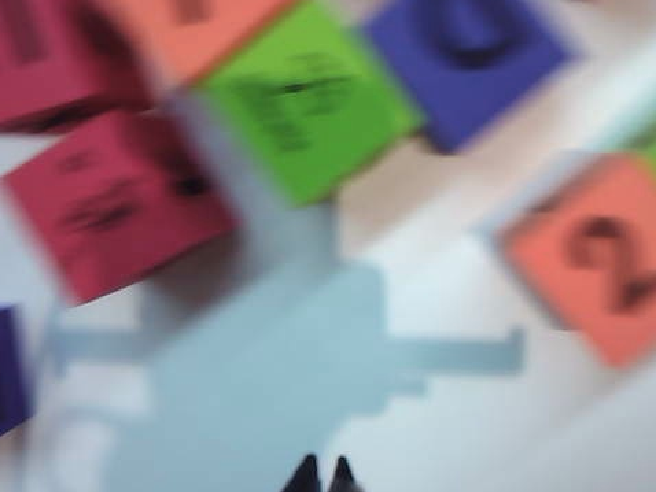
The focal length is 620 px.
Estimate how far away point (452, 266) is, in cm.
25.0
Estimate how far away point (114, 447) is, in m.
0.274
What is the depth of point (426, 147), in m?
0.245
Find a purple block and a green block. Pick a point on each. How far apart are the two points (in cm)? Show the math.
Purple block: at (463, 37), depth ≈ 19.0 cm
Green block: at (305, 96), depth ≈ 19.7 cm
Difference in the image plane ≈ 5.2 cm
Depth difference = 19.7 − 19.0 = 0.7 cm
Distance = √(difference in the image plane² + depth difference²) = √(5.2² + 0.7²) = 5.2 cm
